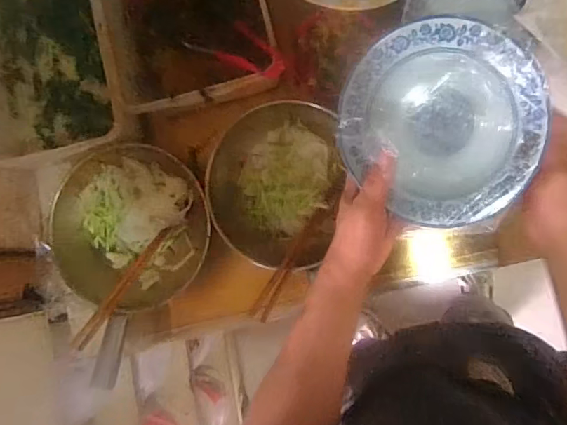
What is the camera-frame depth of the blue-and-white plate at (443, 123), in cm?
41.3
